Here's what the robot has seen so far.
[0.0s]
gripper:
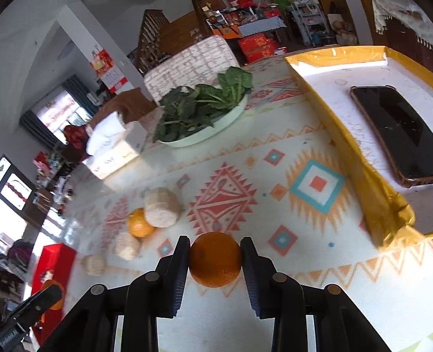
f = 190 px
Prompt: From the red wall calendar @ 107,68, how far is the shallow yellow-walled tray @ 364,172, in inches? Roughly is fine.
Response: Approximately 114 inches.

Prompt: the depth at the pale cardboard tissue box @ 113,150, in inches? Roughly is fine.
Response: Approximately 14 inches.

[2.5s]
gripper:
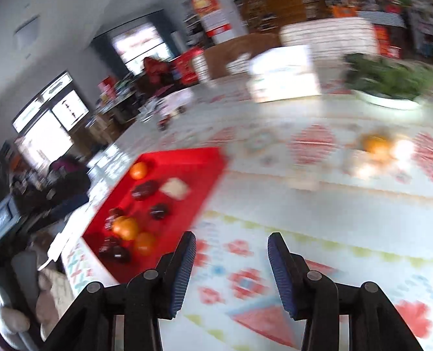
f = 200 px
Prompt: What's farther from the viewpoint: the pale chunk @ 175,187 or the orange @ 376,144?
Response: The pale chunk.

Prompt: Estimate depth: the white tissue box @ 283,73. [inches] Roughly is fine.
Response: Approximately 14 inches.

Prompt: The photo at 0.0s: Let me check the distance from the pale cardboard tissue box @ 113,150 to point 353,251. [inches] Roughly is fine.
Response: Approximately 16 inches.

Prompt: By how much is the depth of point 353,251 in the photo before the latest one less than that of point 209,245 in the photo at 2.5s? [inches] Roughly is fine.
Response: 5 inches.

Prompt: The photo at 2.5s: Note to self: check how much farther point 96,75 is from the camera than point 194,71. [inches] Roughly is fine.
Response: Approximately 58 inches.

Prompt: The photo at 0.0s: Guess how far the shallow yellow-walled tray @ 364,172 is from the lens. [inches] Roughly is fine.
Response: Approximately 3 inches.

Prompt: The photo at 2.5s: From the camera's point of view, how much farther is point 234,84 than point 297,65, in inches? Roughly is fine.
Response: Approximately 10 inches.

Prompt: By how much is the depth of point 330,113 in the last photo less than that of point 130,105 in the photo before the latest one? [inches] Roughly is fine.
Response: 20 inches.

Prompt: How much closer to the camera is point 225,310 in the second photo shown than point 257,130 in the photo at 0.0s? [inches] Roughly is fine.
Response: 3 inches.

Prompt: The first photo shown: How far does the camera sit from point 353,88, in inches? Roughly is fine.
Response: Approximately 7 inches.

